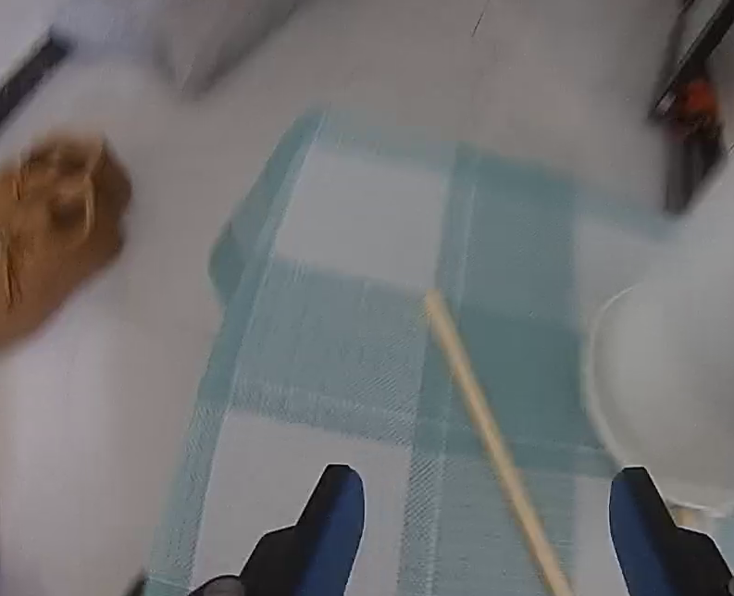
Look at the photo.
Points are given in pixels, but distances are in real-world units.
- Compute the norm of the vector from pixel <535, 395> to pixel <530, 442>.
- They're about 2.2 cm apart.
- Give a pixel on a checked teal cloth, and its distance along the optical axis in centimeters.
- <356, 378>, 22.2 cm
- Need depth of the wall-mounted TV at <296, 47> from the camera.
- I can't answer that: there isn't a wall-mounted TV in the photo.
